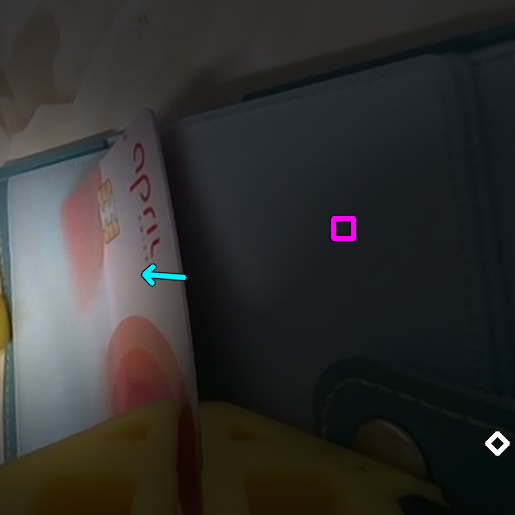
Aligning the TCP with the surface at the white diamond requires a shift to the right.
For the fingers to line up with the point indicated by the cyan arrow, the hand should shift 0.9 centimeters left.
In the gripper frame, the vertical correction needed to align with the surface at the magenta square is 3.4 centimeters up.
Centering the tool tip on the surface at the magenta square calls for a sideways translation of 2.0 centimeters right.
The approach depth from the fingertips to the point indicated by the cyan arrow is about 2.3 centimeters.
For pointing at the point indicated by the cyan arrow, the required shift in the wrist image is up.
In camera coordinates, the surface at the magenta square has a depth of 8.1 centimeters.
